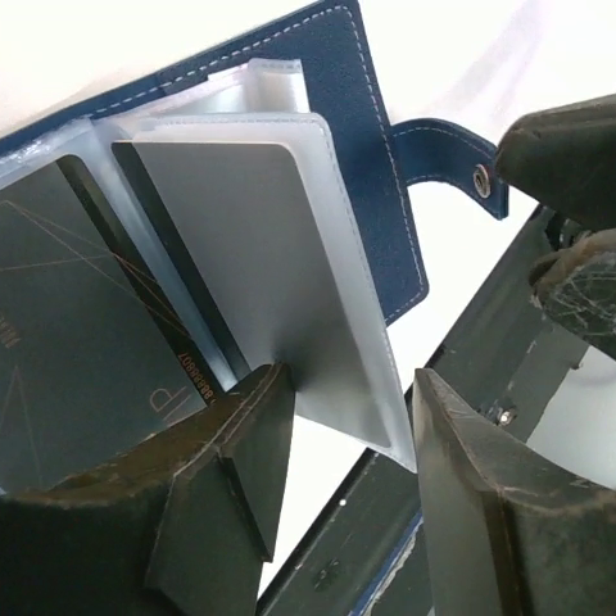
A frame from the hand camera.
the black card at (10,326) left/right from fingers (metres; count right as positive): -0.074
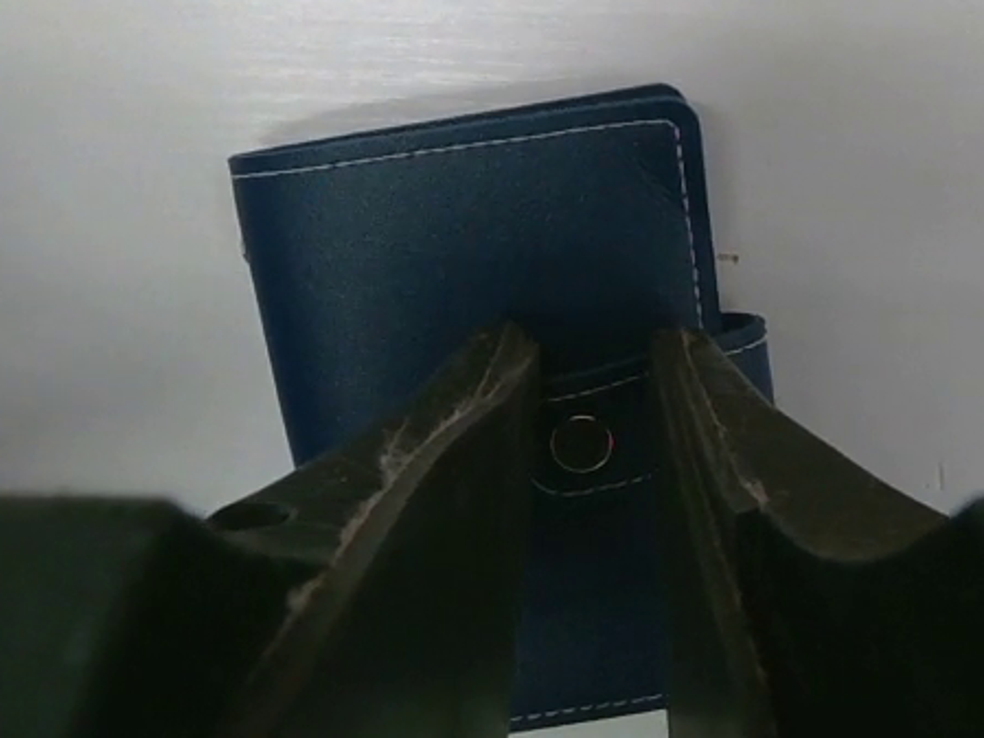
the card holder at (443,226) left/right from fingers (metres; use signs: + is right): -0.024
